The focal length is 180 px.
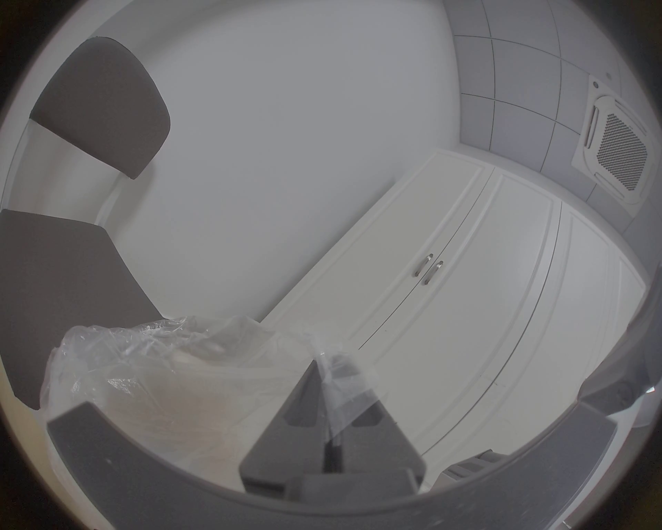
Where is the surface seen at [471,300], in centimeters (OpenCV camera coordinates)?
(46.1, 11.5, 49.0)

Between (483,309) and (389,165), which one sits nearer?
(483,309)

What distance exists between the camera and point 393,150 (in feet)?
3.15

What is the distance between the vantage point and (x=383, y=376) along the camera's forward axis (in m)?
0.50

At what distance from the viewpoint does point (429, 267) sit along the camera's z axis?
1.969 ft

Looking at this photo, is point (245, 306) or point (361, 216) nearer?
point (245, 306)

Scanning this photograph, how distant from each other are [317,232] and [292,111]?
59.6 centimetres

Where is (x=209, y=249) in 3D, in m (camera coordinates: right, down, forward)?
(-0.507, -0.068, 0.657)

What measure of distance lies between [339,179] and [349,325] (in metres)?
0.70

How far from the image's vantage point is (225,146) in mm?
485

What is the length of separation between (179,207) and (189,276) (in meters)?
0.31

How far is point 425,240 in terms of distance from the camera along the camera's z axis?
652 millimetres

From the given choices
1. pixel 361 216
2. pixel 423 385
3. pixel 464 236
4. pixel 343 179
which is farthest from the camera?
pixel 361 216

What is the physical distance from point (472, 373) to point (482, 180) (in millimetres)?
826

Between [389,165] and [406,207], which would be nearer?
[406,207]

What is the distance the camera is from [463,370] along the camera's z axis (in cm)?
41.2

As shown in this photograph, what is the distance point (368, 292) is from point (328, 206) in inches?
20.31

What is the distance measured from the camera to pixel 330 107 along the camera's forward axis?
602 millimetres

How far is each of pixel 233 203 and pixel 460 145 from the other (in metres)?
2.30

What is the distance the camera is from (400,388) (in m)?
0.47

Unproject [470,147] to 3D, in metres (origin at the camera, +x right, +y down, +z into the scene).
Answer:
(1.522, -1.286, 1.413)

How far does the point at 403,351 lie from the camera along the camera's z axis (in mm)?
517

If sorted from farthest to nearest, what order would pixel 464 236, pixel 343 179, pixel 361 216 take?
pixel 361 216
pixel 343 179
pixel 464 236
